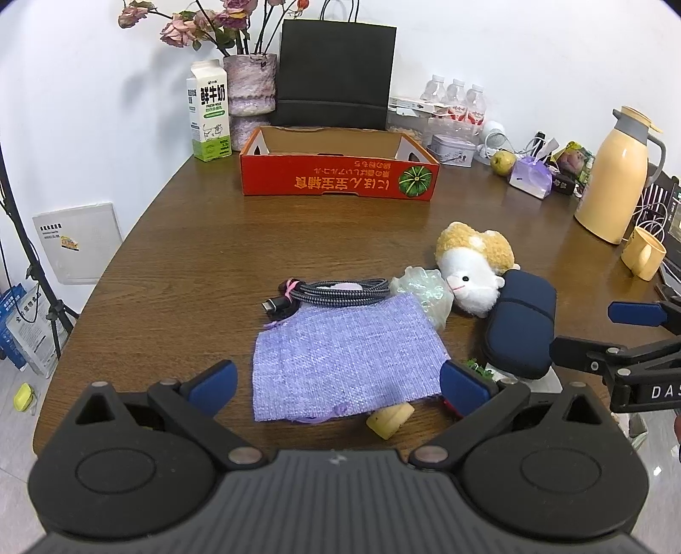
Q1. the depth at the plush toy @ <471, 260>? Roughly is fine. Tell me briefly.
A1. Roughly 314 mm from the viewpoint.

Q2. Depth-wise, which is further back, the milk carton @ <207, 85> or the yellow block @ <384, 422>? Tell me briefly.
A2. The farther one is the milk carton.

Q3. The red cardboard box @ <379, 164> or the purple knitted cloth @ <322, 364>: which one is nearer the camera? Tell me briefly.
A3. It's the purple knitted cloth.

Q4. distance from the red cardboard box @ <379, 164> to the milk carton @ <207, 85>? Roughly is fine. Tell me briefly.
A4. It comes to 414 mm.

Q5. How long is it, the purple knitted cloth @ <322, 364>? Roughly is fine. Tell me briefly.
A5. That's around 141 mm.

